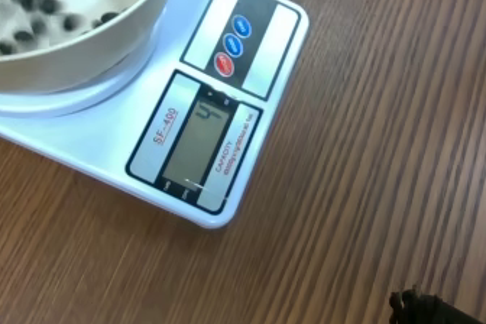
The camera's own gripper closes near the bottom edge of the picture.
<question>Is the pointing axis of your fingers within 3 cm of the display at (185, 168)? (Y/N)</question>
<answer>N</answer>
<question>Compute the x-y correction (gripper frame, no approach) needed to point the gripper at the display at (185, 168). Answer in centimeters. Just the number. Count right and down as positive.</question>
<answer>-0.1, 4.8</answer>
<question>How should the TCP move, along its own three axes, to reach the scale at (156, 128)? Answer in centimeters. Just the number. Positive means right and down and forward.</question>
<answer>-1.7, 3.0, 16.4</answer>
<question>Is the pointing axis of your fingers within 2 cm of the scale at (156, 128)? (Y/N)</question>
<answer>N</answer>
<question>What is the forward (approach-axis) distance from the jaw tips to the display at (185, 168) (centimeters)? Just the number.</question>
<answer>15.1</answer>
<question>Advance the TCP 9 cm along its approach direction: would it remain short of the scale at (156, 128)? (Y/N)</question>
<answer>Y</answer>
